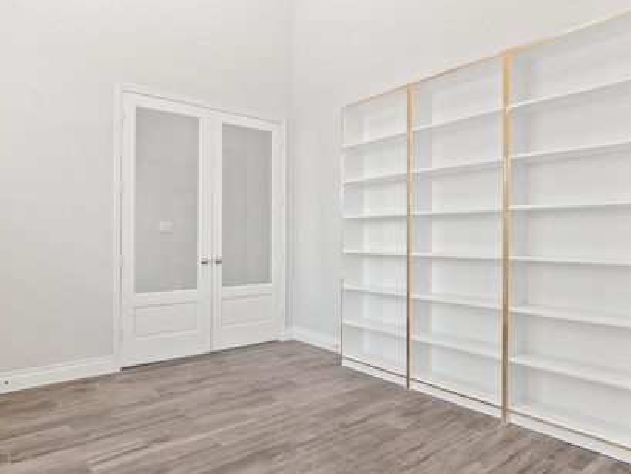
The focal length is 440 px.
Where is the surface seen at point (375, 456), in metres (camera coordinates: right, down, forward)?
(0.32, 1.16, 2.25)

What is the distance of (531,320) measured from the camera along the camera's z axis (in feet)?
8.90

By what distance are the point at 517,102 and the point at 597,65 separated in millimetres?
465

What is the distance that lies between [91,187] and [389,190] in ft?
8.33

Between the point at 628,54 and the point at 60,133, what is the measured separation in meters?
4.07

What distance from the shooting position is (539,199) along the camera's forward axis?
2697 millimetres

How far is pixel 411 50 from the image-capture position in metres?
3.70

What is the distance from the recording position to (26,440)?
264 centimetres

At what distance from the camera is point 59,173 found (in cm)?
379

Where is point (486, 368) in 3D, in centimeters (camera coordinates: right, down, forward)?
(122, 93, 297)

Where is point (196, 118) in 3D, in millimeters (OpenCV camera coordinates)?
(-1135, -1154, 4467)

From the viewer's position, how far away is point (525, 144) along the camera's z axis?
275cm

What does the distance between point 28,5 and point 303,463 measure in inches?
155

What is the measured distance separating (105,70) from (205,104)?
0.88m

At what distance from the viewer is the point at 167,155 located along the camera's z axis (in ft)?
14.1

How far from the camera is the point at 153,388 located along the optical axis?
137 inches

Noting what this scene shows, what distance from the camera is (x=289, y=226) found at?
5.05 m

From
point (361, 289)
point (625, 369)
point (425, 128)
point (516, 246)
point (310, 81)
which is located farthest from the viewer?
point (310, 81)

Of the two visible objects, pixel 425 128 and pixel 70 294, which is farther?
pixel 70 294

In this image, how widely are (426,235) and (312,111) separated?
216 centimetres

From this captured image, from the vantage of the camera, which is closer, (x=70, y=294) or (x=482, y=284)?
(x=482, y=284)

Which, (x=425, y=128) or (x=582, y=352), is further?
(x=425, y=128)

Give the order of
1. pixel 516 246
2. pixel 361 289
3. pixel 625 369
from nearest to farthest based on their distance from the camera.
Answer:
pixel 625 369 → pixel 516 246 → pixel 361 289
